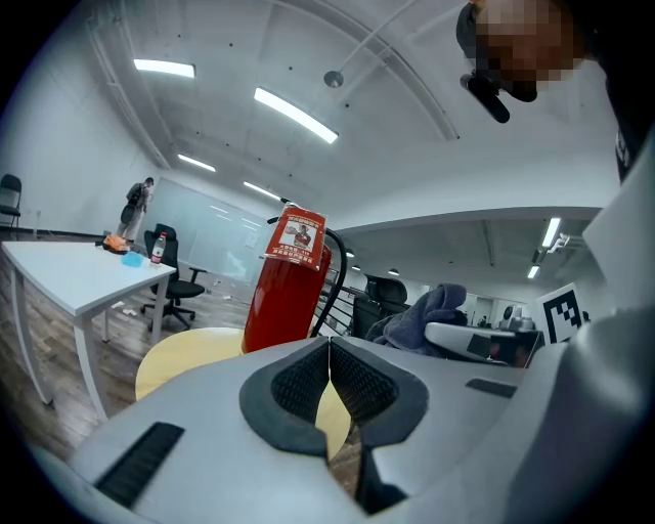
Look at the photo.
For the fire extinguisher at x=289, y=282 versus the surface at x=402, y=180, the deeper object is the surface at x=402, y=180.
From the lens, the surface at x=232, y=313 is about 7 feet away.
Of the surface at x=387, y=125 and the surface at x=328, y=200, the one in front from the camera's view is the surface at x=387, y=125.
